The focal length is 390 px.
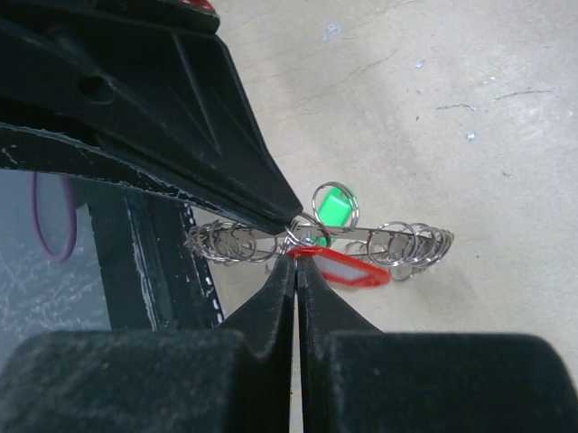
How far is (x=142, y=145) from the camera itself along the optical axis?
0.407 ft

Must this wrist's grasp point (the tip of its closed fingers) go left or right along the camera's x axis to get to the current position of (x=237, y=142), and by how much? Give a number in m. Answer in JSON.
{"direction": "left", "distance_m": 0.022}

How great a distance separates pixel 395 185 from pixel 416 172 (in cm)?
1.8

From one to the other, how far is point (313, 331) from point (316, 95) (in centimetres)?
28.1

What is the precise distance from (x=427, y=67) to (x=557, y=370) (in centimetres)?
30.3

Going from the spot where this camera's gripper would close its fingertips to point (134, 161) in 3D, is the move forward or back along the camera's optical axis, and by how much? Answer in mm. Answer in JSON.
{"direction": "back", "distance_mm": 21}

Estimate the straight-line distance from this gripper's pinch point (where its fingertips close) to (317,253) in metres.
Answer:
0.009

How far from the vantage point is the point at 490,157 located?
0.263m

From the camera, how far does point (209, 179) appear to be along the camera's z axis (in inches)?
5.24

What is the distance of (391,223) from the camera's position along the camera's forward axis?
0.275m

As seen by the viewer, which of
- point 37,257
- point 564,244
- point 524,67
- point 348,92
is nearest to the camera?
point 564,244

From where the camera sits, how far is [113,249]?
1.228 ft

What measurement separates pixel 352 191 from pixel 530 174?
0.120m

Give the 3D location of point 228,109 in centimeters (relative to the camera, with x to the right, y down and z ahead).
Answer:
(-2.4, -4.3, 15.8)

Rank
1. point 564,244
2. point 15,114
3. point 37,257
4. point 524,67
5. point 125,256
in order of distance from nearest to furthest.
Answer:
1. point 15,114
2. point 564,244
3. point 524,67
4. point 125,256
5. point 37,257

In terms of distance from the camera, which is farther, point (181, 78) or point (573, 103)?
point (573, 103)

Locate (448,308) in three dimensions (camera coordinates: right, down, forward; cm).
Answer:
(10.6, 6.1, 25.5)

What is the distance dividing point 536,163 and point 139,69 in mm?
242

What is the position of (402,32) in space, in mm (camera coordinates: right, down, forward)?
(90, -146, 308)

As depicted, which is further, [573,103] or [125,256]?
[125,256]

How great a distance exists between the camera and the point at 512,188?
0.831 ft

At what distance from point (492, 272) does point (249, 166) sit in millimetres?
188

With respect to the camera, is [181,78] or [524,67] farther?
[524,67]

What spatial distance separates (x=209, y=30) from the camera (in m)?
0.156

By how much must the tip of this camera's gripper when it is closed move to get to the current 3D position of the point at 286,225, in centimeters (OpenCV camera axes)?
(-0.4, -1.4, 0.2)

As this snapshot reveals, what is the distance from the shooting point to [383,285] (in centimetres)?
27.1

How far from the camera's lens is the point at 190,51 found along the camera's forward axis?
0.492 feet
